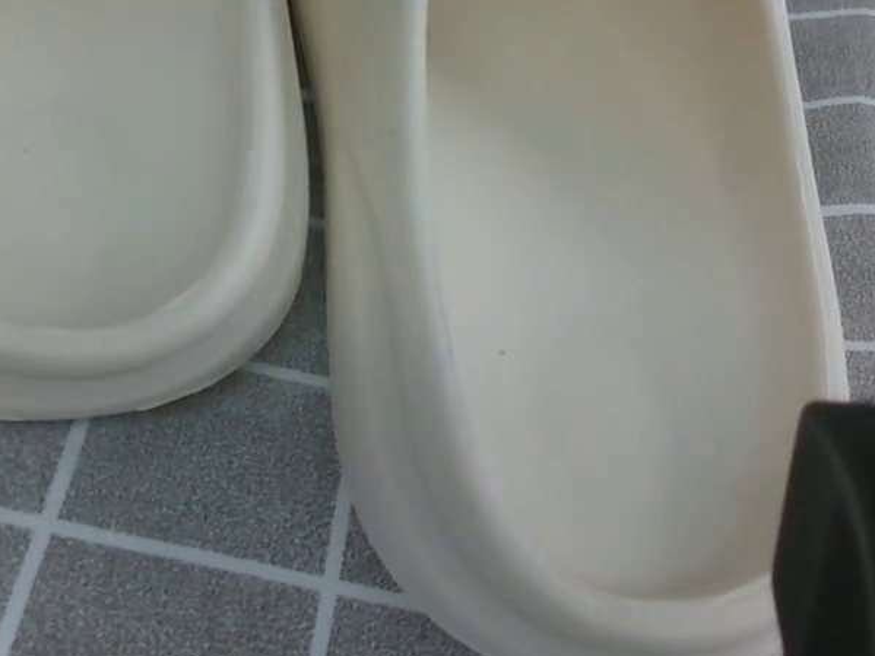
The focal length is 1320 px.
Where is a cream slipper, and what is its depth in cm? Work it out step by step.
Pixel: (566, 149)
Opposite edges: (325, 231), (815, 182)
Size in the image = sqrt((815 - 325)^2 + (231 - 182)^2) = 492 px
Real size: about 9.7 cm
Depth = focal length * real size / size in the image = 1320 * 9.7 / 492 = 26.0 cm
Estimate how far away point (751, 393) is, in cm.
24.2
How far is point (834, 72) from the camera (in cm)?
34.7
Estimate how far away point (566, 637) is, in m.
0.20
